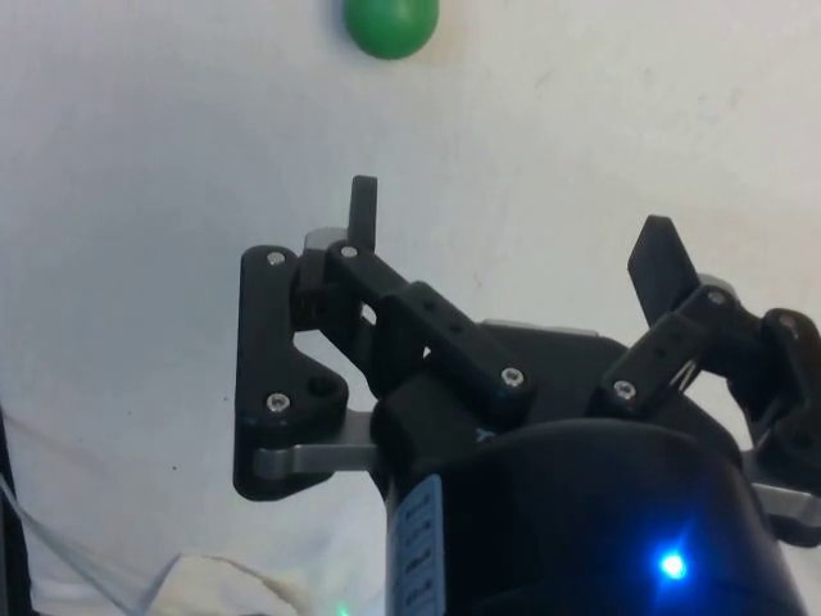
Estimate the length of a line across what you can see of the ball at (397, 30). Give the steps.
Actual size ≈ 4.0 cm
Edges: (345, 30), (434, 30)
Size in the image = 434 − 345 = 89 px
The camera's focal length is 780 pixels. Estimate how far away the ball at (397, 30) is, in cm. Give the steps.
Distance = focal length × actual size ÷ size in the image = 780 × 4.0 ÷ 89 = 35.1 cm
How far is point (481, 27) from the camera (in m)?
0.384
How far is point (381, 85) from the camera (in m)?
0.403
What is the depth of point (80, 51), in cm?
39.6
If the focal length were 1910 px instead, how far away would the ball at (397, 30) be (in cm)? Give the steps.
Distance = focal length × actual size ÷ size in the image = 1910 × 4.0 ÷ 89 = 85.8 cm
